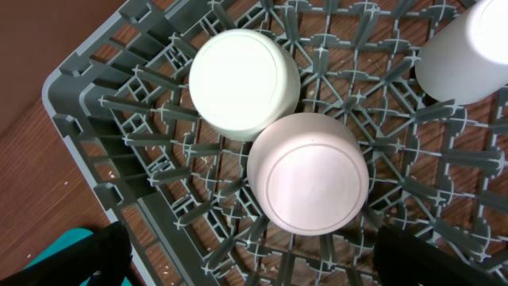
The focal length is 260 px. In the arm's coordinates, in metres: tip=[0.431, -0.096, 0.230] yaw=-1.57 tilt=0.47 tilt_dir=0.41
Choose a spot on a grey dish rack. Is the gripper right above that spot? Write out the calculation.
Grey dish rack: at (119, 104)
Spot straight below the gripper: (282, 183)
Error right in the image ≈ -0.190 m
Error up in the image ≈ 0.077 m
Image right, in the arm's axes = (cos(yaw), sin(yaw)) = (cos(-1.57), sin(-1.57)) = (0.001, -1.000)
Image up, in the arm's axes = (-sin(yaw), cos(yaw)) = (1.000, 0.001)
Move = error right * image right + error up * image up = -0.190 * (0.001, -1.000) + 0.077 * (1.000, 0.001) = (0.077, 0.190) m
Target = tip + move = (0.431, -0.096) + (0.077, 0.190) = (0.508, 0.094) m
Distance to move = sqrt(0.077^2 + 0.190^2) = 0.205 m
Lined up (within 0.02 m)? 0.205 >= 0.02, so no
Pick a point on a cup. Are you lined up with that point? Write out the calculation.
Cup: at (307, 173)
Spot straight below the gripper: (282, 183)
Error right in the image ≈ 0.021 m
Error up in the image ≈ 0.009 m
Image right, in the arm's axes = (cos(yaw), sin(yaw)) = (cos(-1.57), sin(-1.57)) = (0.001, -1.000)
Image up, in the arm's axes = (-sin(yaw), cos(yaw)) = (1.000, 0.001)
Move = error right * image right + error up * image up = 0.021 * (0.001, -1.000) + 0.009 * (1.000, 0.001) = (0.009, -0.021) m
Target = tip + move = (0.431, -0.096) + (0.009, -0.021) = (0.440, -0.117) m
Distance to move = sqrt(0.009^2 + (-0.021)^2) = 0.023 m
Lined up (within 0.02 m)? 0.023 >= 0.02, so no
